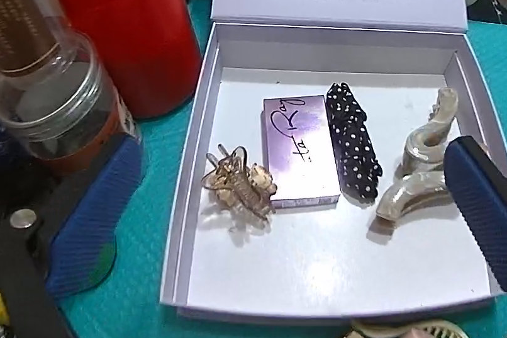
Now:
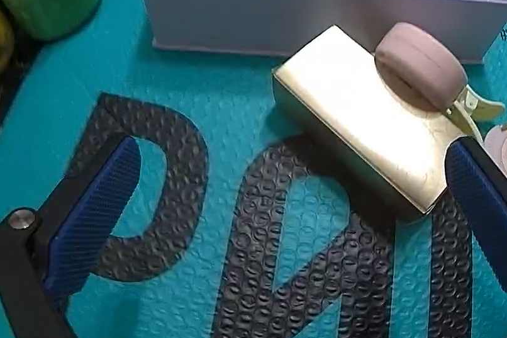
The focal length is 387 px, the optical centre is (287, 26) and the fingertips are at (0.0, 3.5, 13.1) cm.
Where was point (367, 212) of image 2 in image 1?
out of view
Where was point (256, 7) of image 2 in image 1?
[275, 305]
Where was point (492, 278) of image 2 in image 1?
out of view
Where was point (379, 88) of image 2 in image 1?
out of view
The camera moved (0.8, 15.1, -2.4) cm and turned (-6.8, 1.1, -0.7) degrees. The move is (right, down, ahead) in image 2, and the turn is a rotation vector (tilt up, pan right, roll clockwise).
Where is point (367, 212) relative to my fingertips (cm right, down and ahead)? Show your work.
Match in image 1: out of view, so can't triangulate
Depth ≈ 18.0 cm
Right of the camera ≈ 4.1 cm
Down from the camera ≈ 9.5 cm
From the fingertips = (right, down, depth) - fingertips = (4.1, 9.5, 18.0) - (0.0, 3.5, 13.1) = (4.1, 6.0, 4.9) cm
Is that point where the fingertips would close? no
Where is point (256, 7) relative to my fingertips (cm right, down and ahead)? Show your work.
Match in image 1: (275, 305)
Lens distortion: too large to triangulate
Depth ≈ 21.0 cm
Right of the camera = (x - centre x) × depth / focal length = (256 - 287) × 21.0 / 387 = -1.7 cm
Down from the camera = (y - centre y) × depth / focal length = (7 - 26) × 21.0 / 387 = -1.0 cm
From the fingertips = (right, down, depth) - fingertips = (-1.7, -1.0, 21.0) - (0.0, 3.5, 13.1) = (-1.7, -4.5, 7.9) cm
Is that point where the fingertips would close? no
